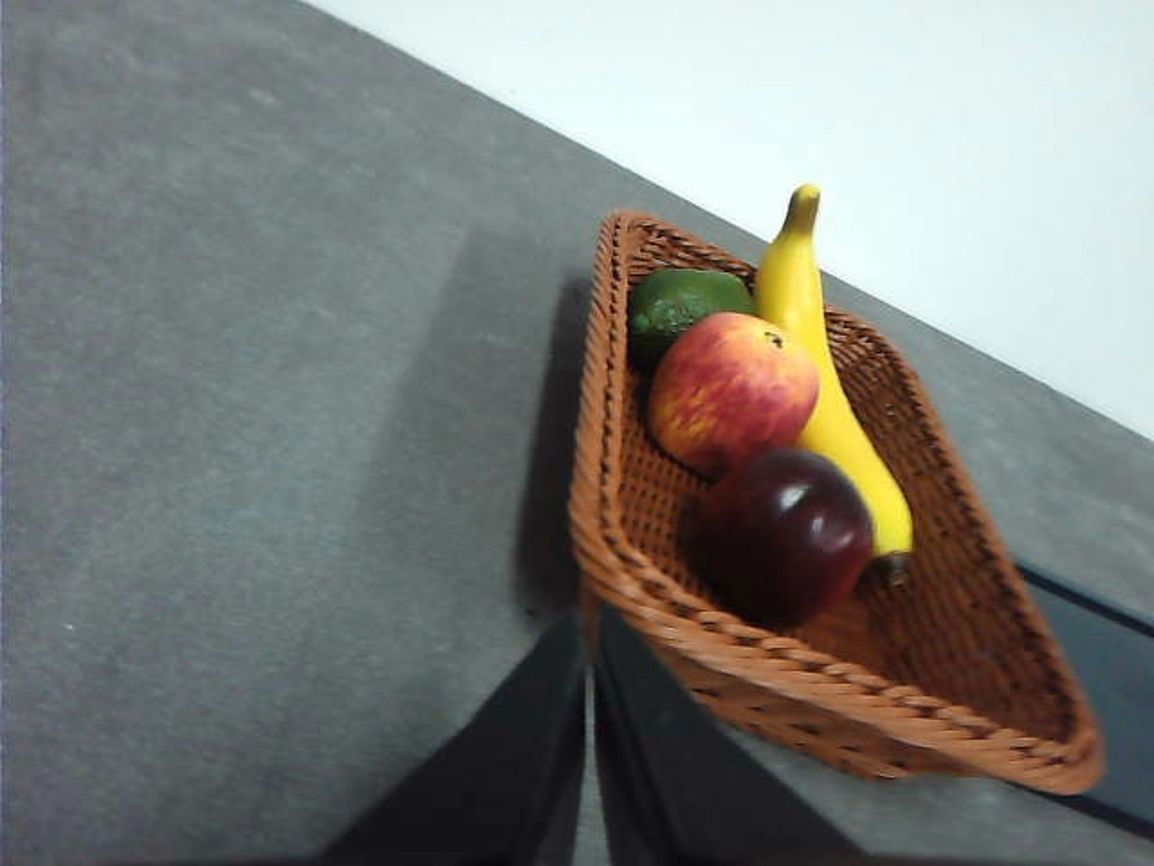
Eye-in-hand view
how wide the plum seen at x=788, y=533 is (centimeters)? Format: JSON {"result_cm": 6.3}
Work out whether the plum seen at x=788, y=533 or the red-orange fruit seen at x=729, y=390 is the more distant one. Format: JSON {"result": "red-orange fruit"}
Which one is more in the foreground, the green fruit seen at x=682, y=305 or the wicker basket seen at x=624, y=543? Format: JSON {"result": "wicker basket"}
